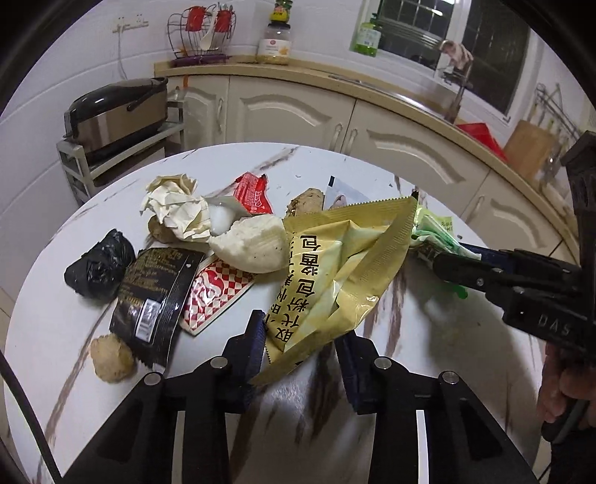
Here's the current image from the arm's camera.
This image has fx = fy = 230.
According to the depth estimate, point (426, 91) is 82 cm from the camera.
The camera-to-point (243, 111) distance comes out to 70 cm.
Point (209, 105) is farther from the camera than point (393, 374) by 65 cm.
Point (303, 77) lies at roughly 55 cm from the camera.
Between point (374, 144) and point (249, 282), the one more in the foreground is point (249, 282).
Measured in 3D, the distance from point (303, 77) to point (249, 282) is 68 cm.
